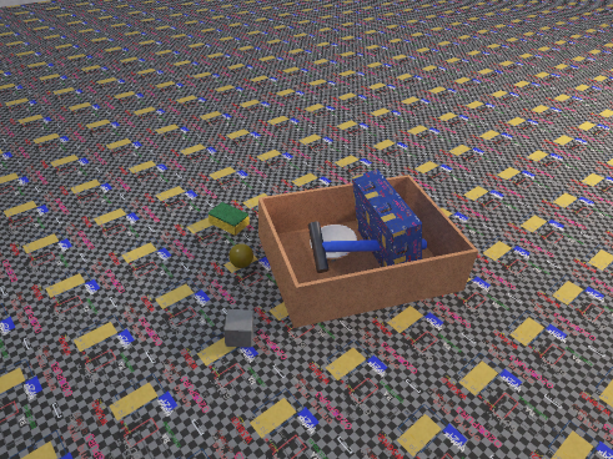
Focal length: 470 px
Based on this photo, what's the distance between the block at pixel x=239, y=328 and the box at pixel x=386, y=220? ~14.5 inches
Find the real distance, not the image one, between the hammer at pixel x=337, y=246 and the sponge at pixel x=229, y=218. ~12.1 inches
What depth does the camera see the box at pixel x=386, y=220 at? ~38.7 inches
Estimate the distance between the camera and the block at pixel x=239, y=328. ~35.4 inches
